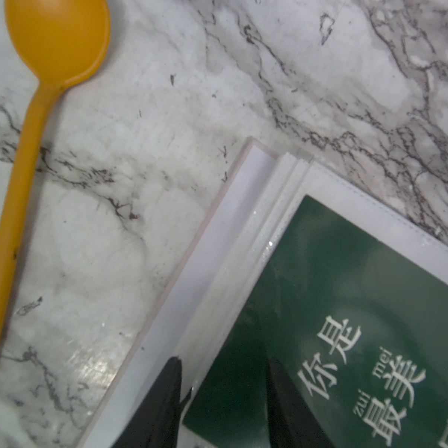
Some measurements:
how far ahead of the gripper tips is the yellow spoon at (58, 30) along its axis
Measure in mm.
About 63 mm

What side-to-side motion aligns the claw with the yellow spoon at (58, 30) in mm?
66 mm left

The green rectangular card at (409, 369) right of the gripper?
Yes

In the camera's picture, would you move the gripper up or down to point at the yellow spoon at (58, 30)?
Up

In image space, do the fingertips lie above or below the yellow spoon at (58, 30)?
Below

